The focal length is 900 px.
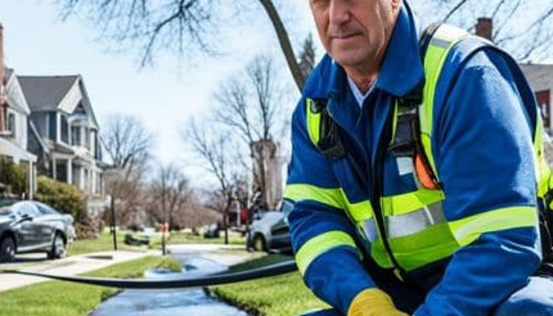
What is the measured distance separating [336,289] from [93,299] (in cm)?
995

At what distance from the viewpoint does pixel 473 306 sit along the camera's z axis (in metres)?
2.36

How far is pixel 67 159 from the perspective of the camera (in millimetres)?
56907

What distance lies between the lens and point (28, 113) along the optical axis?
53.6 m

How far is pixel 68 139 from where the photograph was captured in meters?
58.7

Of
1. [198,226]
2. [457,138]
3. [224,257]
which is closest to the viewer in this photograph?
[457,138]

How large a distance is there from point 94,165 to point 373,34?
63468mm

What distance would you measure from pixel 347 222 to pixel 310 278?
9.9 inches

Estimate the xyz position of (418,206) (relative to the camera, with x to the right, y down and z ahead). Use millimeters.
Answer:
(428, 146, 2724)

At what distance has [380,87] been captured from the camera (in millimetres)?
2740

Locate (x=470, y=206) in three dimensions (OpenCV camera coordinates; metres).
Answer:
(0.52, 0.13, 2.42)

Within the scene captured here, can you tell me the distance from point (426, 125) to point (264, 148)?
50.6 meters

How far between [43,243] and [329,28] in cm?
1890

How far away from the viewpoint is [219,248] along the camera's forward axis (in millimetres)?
35873

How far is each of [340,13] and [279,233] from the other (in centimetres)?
2262

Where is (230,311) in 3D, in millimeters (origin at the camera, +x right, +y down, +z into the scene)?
(-568, 1909, 11106)

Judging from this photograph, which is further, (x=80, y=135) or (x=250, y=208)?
(x=80, y=135)

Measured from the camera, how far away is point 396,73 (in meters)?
2.71

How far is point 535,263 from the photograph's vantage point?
240 cm

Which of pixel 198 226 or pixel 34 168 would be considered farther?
pixel 198 226

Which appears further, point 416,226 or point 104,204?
point 104,204

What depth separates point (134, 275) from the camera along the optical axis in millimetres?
14798

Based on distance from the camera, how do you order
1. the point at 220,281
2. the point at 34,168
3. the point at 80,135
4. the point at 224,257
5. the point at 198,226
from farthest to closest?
the point at 198,226
the point at 80,135
the point at 34,168
the point at 224,257
the point at 220,281
